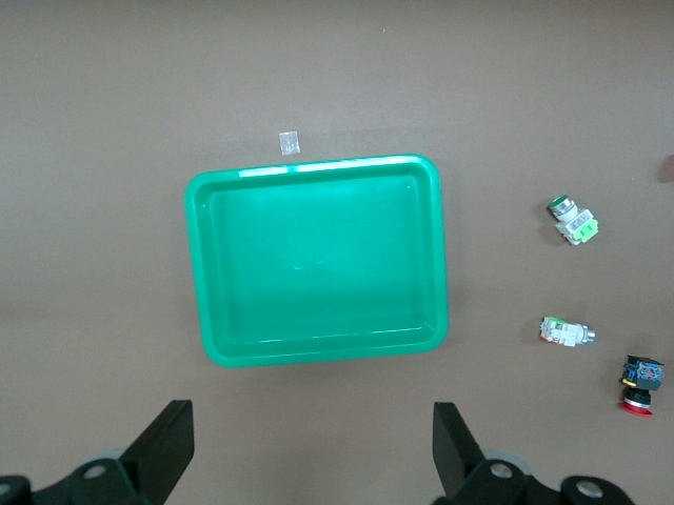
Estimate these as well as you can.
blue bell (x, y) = not found
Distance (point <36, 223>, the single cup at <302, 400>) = single cup not found
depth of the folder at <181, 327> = can't see any folder
